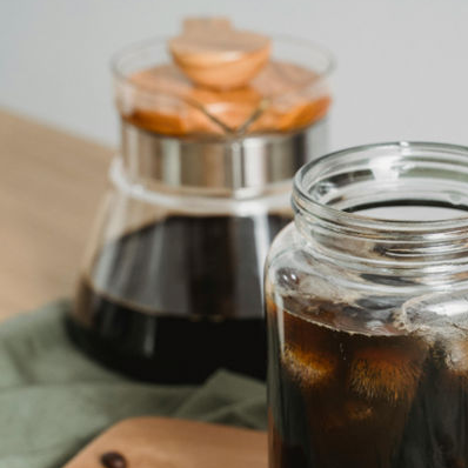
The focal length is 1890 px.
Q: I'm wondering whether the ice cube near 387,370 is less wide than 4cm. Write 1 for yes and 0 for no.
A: 1
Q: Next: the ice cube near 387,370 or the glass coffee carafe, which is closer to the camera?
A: the ice cube
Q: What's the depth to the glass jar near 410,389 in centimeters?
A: roughly 56.1cm
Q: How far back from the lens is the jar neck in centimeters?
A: roughly 61.8cm
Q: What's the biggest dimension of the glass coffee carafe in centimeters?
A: roughly 14.7cm
